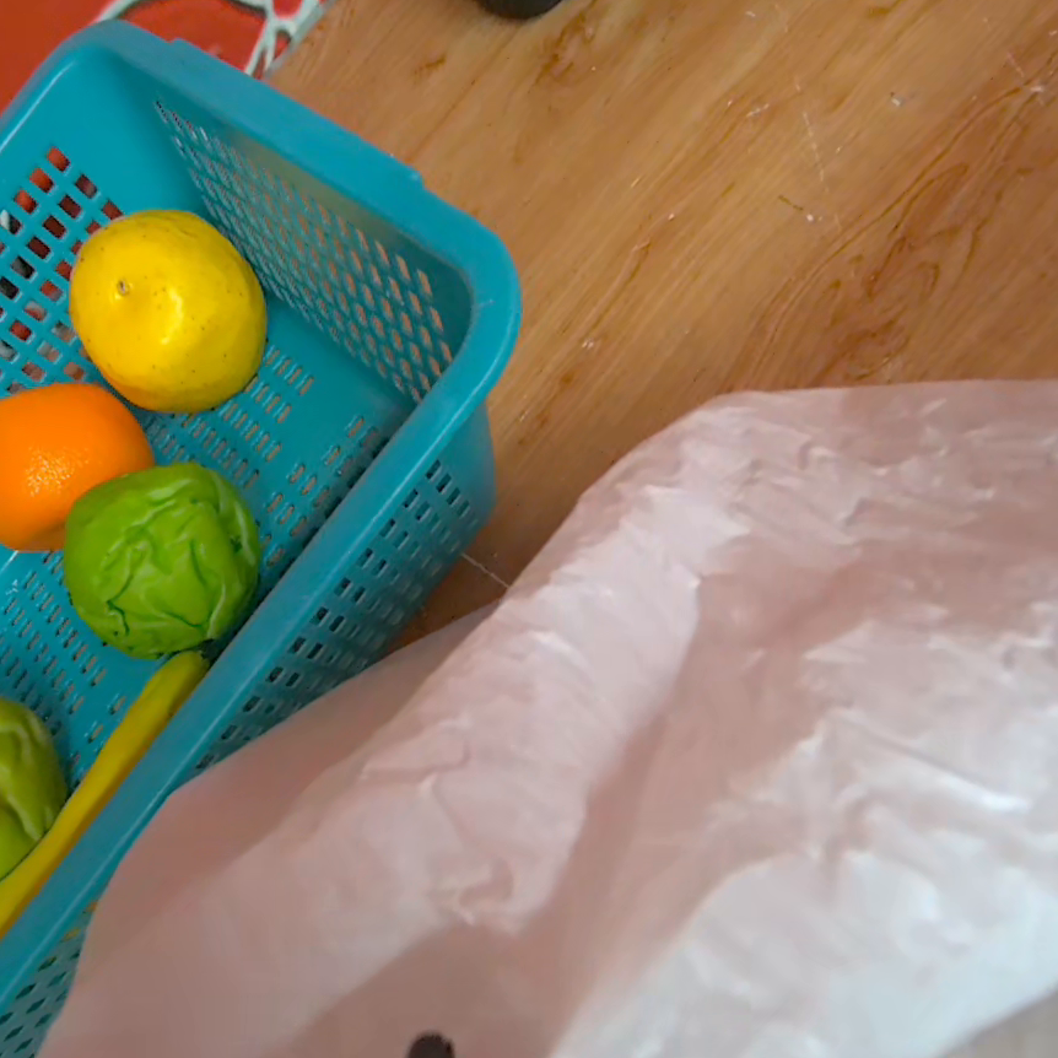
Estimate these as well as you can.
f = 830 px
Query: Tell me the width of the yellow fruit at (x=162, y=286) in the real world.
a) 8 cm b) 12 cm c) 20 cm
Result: a)
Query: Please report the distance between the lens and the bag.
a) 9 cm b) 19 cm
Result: a)
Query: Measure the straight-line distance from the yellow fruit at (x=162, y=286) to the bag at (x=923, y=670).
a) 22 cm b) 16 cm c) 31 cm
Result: c)
